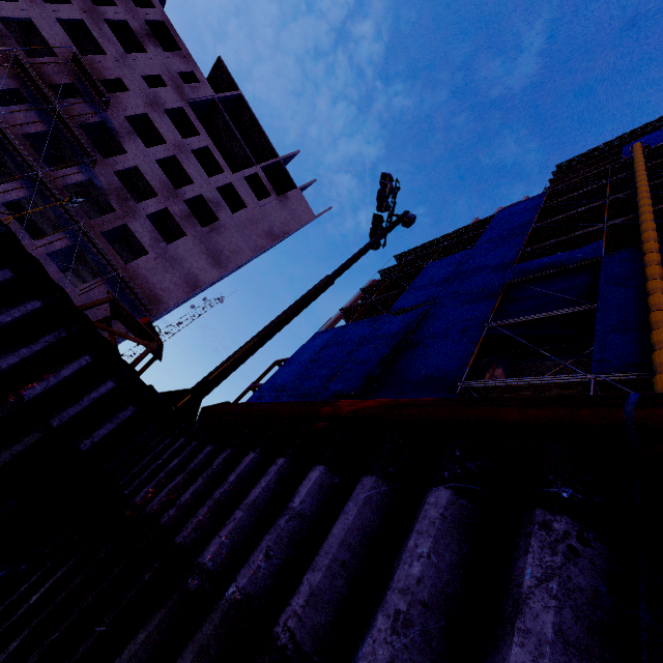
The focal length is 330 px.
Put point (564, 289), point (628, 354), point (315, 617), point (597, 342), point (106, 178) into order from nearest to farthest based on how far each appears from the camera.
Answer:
point (315, 617) → point (628, 354) → point (597, 342) → point (564, 289) → point (106, 178)

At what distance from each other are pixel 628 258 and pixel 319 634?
1731cm

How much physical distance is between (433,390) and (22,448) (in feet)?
38.6

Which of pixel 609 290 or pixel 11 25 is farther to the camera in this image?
pixel 11 25

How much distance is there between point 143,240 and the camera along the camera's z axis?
28297 millimetres

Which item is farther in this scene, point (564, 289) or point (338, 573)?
point (564, 289)

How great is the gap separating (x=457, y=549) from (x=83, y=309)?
746cm

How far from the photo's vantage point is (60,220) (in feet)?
81.0

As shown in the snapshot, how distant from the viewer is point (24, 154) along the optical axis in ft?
74.0

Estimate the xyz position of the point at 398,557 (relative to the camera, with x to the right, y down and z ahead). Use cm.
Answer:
(33, 110, 162)

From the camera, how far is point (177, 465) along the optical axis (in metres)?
4.02

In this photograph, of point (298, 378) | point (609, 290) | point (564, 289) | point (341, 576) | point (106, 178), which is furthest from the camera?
point (106, 178)

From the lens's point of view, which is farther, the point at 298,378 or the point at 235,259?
the point at 235,259

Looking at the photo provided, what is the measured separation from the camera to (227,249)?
110 feet

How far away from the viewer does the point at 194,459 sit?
4.08m

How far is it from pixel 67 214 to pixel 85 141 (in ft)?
22.9

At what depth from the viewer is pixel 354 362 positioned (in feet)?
60.3

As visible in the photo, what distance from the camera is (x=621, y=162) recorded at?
2406cm

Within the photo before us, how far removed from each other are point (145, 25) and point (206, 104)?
758cm

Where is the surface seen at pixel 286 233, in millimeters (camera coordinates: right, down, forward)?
(-5285, -11480, 38875)

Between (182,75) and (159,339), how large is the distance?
138 ft

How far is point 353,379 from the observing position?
16125mm

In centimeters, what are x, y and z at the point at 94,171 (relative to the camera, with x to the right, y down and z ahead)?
(-1909, -1291, 2673)
